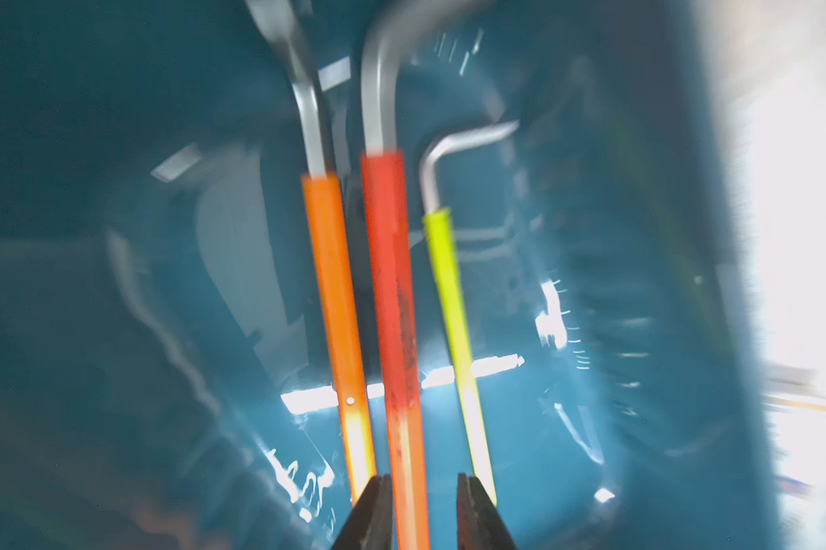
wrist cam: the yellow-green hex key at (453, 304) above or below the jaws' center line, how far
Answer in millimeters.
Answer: 26 millimeters up
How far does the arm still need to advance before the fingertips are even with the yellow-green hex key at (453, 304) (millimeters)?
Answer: 49 millimeters
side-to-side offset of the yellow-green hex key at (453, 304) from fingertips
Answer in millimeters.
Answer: 8 millimeters right
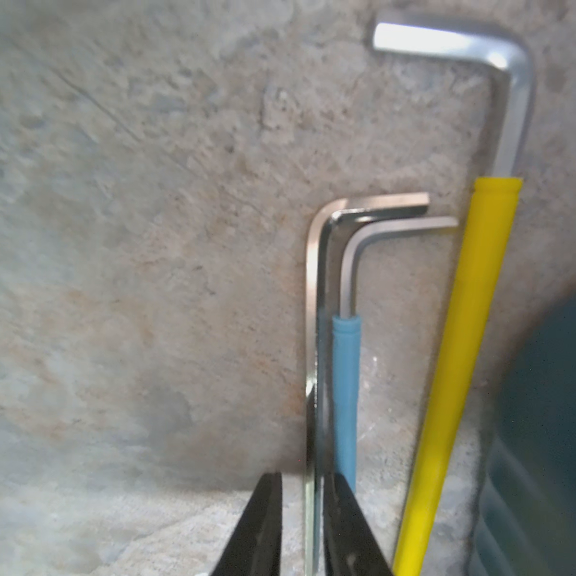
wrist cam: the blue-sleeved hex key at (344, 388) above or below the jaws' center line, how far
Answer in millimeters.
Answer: 29 millimeters up
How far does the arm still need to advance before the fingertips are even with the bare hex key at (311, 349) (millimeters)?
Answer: 6 millimeters
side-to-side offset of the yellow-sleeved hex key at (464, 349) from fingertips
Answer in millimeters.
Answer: 39 millimeters right
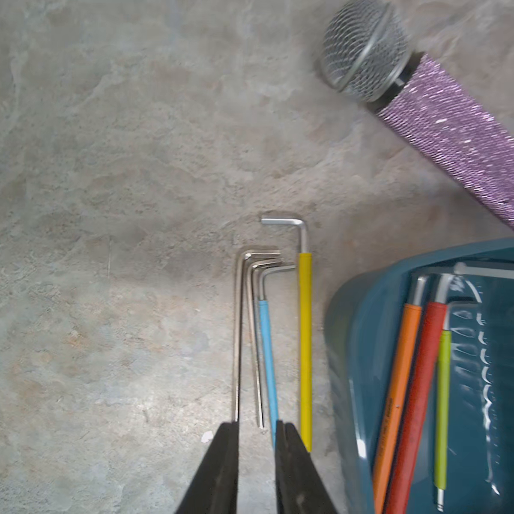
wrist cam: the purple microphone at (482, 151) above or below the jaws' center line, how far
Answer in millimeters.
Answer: 62 millimeters up
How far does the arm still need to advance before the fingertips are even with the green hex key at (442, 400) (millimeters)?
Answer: 98 millimeters
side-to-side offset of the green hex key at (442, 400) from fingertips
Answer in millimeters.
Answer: 145 millimeters right
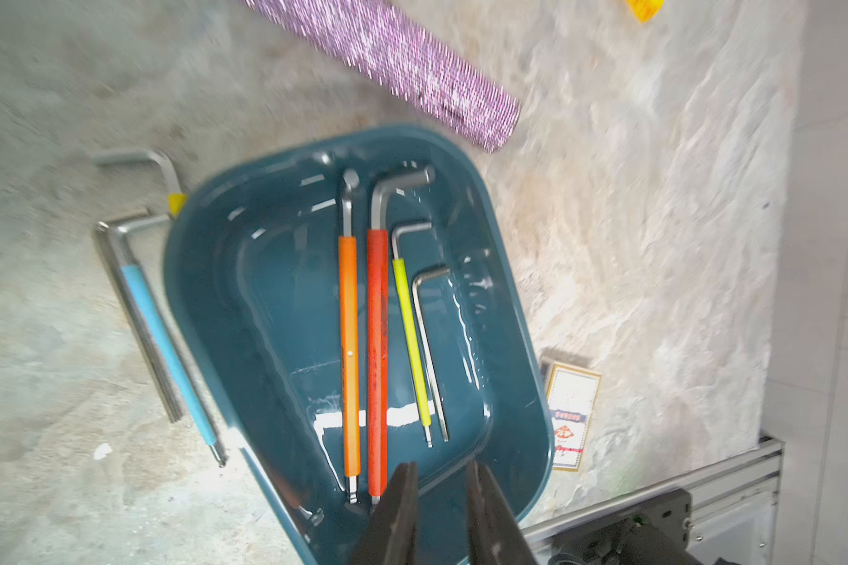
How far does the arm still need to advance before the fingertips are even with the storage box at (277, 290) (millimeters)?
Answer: 120 millimeters
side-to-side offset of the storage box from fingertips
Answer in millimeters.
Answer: 110 millimeters left
